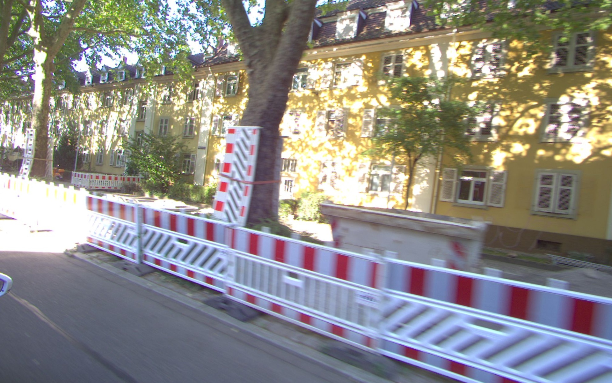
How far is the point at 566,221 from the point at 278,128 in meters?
13.1

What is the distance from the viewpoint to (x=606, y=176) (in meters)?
12.4

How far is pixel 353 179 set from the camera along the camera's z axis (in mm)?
17794

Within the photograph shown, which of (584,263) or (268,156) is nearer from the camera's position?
(268,156)

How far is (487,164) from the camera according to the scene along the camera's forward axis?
14.5 m

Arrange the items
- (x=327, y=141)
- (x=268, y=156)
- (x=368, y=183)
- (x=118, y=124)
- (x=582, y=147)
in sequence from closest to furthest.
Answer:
(x=268, y=156) → (x=582, y=147) → (x=368, y=183) → (x=327, y=141) → (x=118, y=124)

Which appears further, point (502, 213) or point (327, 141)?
point (327, 141)

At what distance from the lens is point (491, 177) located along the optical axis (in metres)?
14.3

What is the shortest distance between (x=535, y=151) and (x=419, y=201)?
519 centimetres

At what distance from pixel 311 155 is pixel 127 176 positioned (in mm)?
17680

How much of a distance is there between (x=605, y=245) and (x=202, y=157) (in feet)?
77.2

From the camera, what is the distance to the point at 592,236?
40.9 feet

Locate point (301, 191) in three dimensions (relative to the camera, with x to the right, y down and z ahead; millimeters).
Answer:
(-383, -485, 19526)

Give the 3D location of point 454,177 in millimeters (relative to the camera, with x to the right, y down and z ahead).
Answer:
(7031, -1031, 15091)

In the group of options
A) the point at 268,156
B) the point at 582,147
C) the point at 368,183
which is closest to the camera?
the point at 268,156

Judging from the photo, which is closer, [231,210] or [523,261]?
[231,210]

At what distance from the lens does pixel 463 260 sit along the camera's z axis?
3369 mm

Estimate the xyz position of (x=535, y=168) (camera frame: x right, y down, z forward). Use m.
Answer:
(9.85, -1.33, 13.55)

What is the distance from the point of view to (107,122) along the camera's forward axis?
32.5 metres

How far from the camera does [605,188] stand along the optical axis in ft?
40.6

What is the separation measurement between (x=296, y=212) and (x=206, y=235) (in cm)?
1298

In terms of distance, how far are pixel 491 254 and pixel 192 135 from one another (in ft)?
74.0

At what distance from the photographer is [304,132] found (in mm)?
19642
